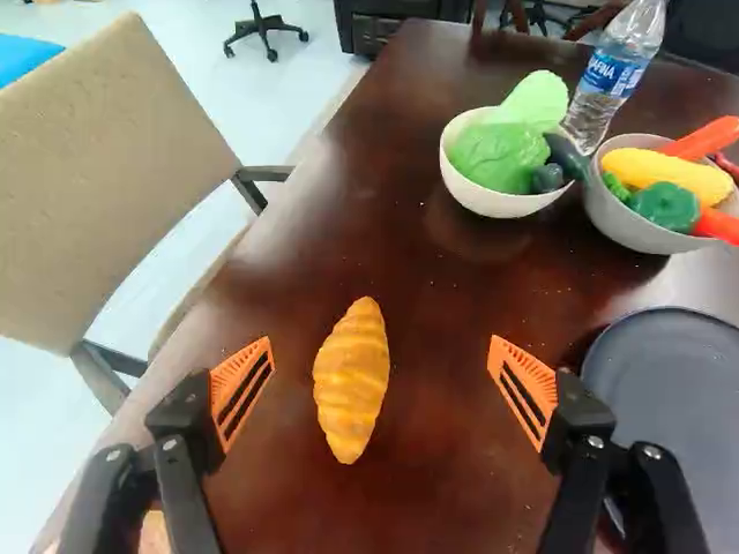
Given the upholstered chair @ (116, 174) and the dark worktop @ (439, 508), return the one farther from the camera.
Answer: The upholstered chair.
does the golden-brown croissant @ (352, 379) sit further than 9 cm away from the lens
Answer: Yes.
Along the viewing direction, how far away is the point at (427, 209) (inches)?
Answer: Roughly 14.6 in.
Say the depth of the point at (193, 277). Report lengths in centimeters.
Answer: Roughly 110.3 cm.
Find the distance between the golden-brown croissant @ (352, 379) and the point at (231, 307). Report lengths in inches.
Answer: Roughly 6.7 in.
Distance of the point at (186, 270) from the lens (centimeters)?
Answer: Roughly 112.0 cm.
